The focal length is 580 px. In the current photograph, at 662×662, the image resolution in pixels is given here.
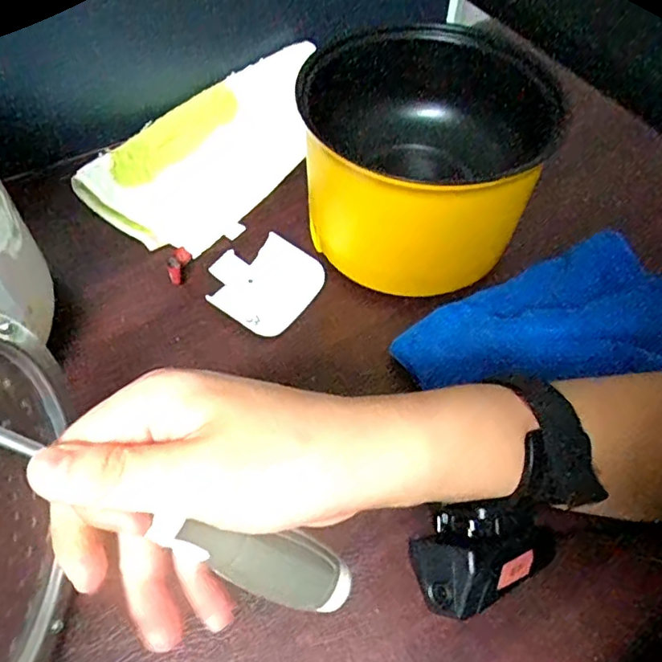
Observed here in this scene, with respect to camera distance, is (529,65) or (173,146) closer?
(529,65)

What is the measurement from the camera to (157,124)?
0.529m

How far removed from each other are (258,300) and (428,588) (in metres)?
0.245

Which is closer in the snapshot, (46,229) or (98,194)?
(98,194)

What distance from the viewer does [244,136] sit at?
1.775ft

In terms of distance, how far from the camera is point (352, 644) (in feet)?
1.006

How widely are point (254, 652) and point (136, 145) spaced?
0.415 m

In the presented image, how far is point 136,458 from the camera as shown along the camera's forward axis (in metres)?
0.173

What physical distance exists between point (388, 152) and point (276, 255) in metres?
0.138

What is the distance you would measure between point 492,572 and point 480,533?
0.055 feet

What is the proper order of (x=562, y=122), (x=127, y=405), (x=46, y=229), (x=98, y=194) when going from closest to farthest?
(x=127, y=405) < (x=562, y=122) < (x=98, y=194) < (x=46, y=229)

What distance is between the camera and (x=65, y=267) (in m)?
0.562

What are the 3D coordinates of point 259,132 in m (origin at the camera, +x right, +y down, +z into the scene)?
(-0.068, -0.188, 0.545)

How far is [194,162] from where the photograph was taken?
0.517m

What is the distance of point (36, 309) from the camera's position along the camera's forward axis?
0.361 meters

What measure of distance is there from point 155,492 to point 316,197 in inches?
11.40

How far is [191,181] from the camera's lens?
19.96 inches

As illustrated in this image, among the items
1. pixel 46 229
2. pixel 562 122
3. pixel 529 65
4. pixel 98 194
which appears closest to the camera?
pixel 562 122

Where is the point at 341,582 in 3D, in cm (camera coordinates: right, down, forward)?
(0.4, 10.0, 23.0)

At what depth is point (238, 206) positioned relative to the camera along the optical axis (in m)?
0.493

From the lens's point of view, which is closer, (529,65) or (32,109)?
(529,65)

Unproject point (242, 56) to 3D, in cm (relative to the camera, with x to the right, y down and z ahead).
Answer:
(-7.9, -24.5, 51.6)

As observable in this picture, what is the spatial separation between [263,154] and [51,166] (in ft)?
0.646
